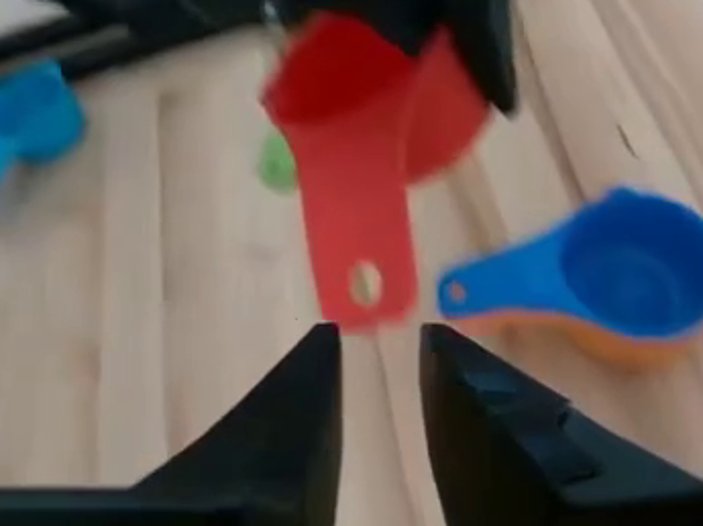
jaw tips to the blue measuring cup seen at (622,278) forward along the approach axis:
24 cm
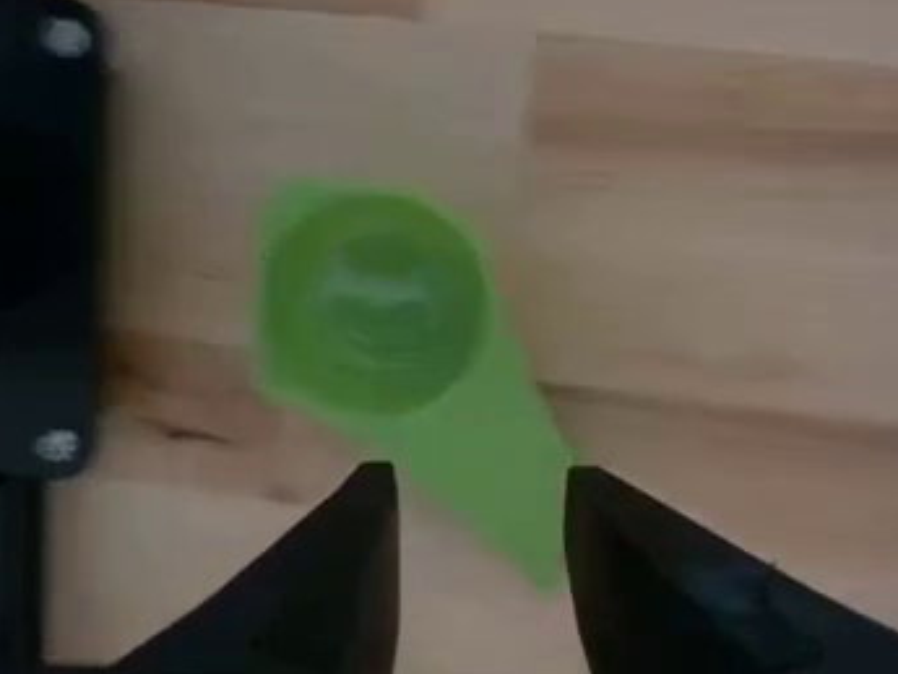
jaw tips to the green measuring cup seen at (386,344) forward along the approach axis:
11 cm
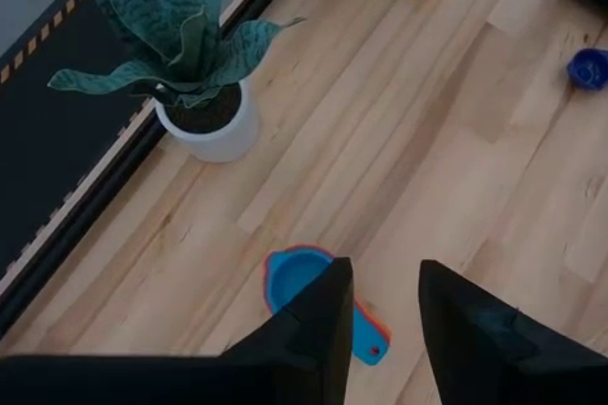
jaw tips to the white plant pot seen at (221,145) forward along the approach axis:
34 cm
